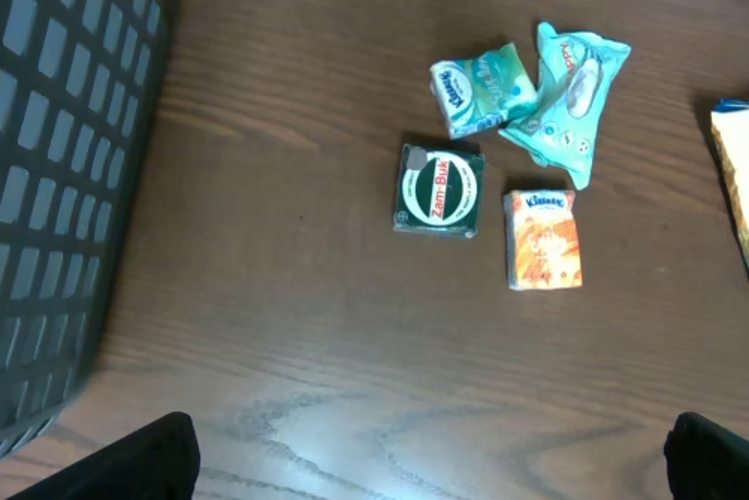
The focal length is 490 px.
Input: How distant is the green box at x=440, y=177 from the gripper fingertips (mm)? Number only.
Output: 286
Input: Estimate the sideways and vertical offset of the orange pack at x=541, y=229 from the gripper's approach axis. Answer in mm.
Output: right by 83 / down by 58
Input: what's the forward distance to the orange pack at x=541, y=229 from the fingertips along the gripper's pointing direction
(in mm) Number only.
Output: 263
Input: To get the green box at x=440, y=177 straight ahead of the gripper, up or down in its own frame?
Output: down
